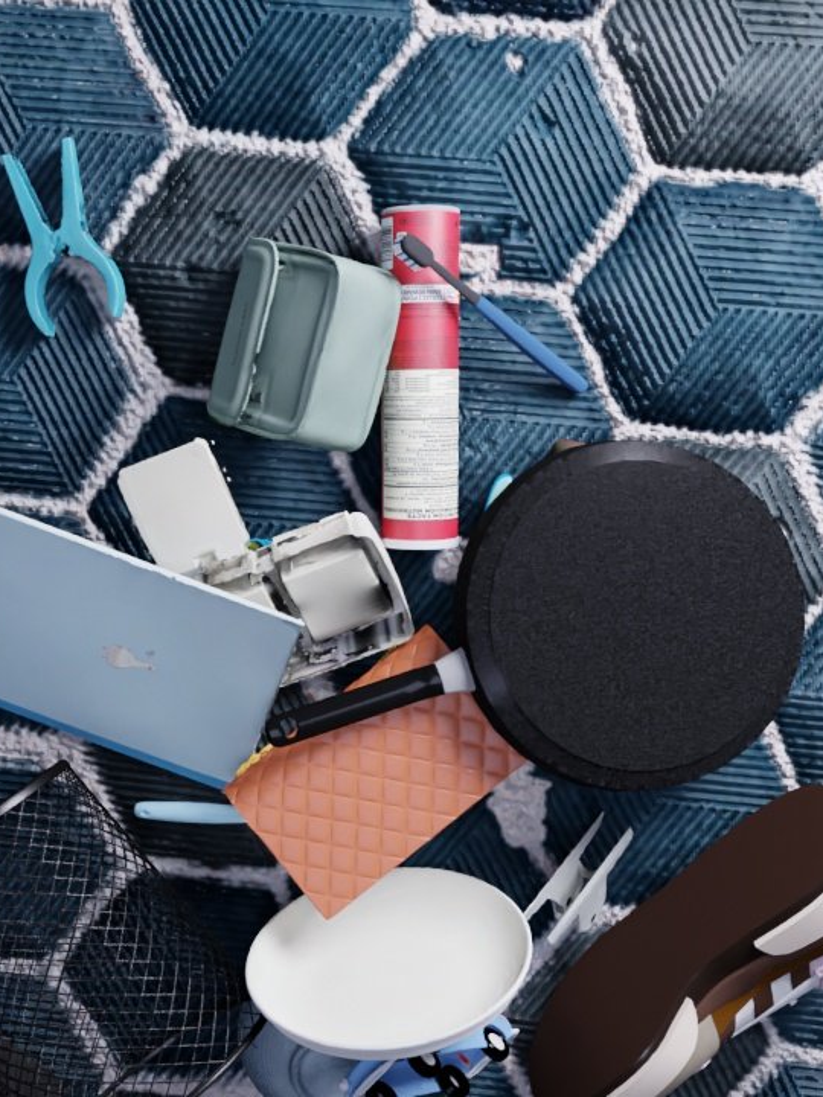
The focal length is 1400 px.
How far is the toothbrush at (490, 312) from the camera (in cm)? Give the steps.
Opposite edges: (393, 233), (581, 393)
True size across the line of sight ≈ 15.5 cm
Size in pixels = √((581 − 393)² + (393 − 233)²) = 247 px
Distance from the camera = focal length × true size ÷ size in pixels = 1400 × 15.5 ÷ 247 = 87.9 cm
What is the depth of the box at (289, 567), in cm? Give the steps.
Opposite edges: (170, 450), (381, 652)
True size across the line of sight ≈ 18.6 cm
Size in pixels = √((381 − 170)² + (652 − 450)²) = 292 px
Distance from the camera = focal length × true size ÷ size in pixels = 1400 × 18.6 ÷ 292 = 89.2 cm
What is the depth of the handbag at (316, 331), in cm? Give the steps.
Opposite edges: (317, 249), (271, 440)
True size across the line of sight ≈ 12.4 cm
Size in pixels = √((317 − 271)² + (440 − 249)²) = 196 px
Distance from the camera = focal length × true size ÷ size in pixels = 1400 × 12.4 ÷ 196 = 88.6 cm
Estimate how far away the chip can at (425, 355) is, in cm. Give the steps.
Opposite edges: (421, 205), (421, 550)
True size across the line of sight ≈ 22.2 cm
Size in pixels = 550 − 205 = 345 px
Distance from the camera = focal length × true size ÷ size in pixels = 1400 × 22.2 ÷ 345 = 90.1 cm
